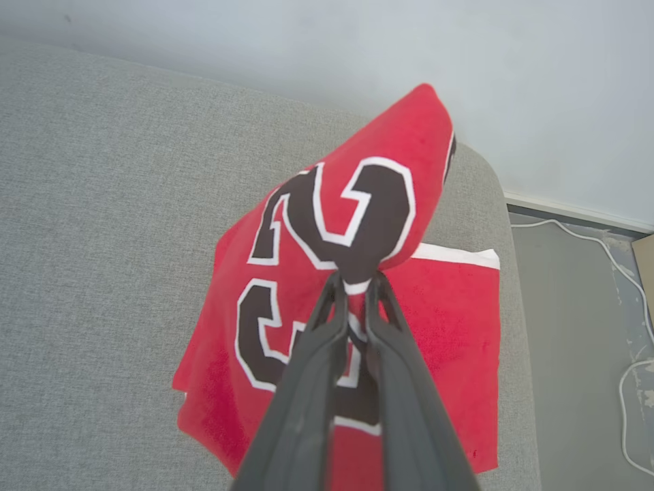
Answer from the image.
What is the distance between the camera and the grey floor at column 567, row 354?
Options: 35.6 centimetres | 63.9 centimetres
63.9 centimetres
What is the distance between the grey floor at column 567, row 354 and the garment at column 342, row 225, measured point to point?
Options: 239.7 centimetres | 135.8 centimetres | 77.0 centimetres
77.0 centimetres
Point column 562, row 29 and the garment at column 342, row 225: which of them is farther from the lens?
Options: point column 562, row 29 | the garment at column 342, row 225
point column 562, row 29
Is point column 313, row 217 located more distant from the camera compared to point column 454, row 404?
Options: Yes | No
No
